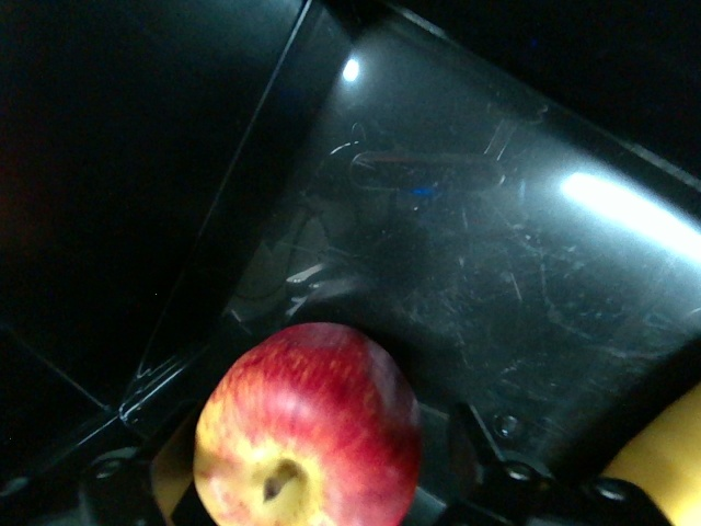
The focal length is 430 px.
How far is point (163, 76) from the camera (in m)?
0.111
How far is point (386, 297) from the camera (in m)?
0.167
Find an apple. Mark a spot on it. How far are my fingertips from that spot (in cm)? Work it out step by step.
Where the fingertips would meet: at (327, 428), depth ≈ 16.4 cm
Apple: at (308, 435), depth ≈ 11.4 cm
Forward = object depth − fingertip depth = 11.4 − 16.4 = -5.0 cm
Right of the fingertips ≈ -0.2 cm
Down from the fingertips ≈ -1.7 cm
Total distance = √(forward² + right² + down²) = √((-5.0)² + (-0.2)² + (-1.7)²) = 5.3 cm
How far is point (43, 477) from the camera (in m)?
0.167
